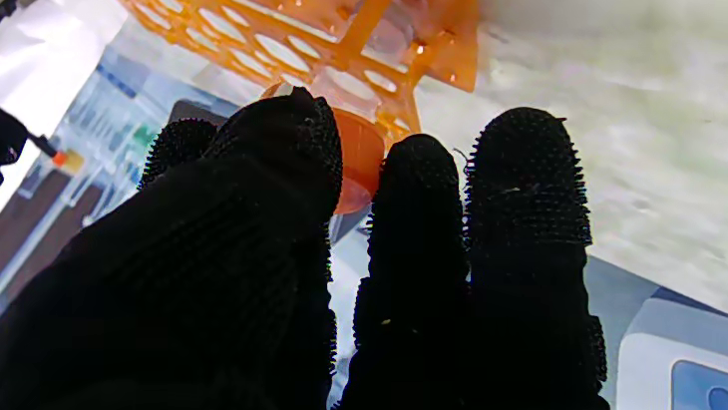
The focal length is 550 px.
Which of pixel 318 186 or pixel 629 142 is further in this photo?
pixel 629 142

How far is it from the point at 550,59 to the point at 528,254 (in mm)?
163

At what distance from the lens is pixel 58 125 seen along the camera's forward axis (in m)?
1.003

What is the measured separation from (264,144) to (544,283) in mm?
60

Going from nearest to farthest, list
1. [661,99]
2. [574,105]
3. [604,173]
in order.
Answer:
1. [661,99]
2. [574,105]
3. [604,173]

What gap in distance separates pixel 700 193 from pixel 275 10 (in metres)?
0.245

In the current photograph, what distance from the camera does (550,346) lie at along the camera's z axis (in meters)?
0.109

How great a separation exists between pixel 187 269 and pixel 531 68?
0.231m

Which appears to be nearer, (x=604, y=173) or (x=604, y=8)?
(x=604, y=8)

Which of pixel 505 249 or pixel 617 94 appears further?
pixel 617 94

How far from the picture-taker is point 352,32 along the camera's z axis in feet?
0.729

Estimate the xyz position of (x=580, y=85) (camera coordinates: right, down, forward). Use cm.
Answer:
(9.0, -5.1, 25.8)

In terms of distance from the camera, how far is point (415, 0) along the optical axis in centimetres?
25.0

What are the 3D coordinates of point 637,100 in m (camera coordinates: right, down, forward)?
(0.107, -0.042, 0.246)

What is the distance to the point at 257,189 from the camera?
0.257ft

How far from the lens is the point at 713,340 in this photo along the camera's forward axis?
0.569 metres

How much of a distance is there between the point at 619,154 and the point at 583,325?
0.685 ft

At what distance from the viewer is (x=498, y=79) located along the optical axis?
292 millimetres

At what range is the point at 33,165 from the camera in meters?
0.984

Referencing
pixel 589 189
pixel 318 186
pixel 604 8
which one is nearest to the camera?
pixel 318 186

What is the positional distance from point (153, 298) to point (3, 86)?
1508 mm

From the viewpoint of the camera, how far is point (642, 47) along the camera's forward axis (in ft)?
0.703

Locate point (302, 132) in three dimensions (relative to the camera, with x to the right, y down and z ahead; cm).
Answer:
(-1.1, -1.2, 9.3)
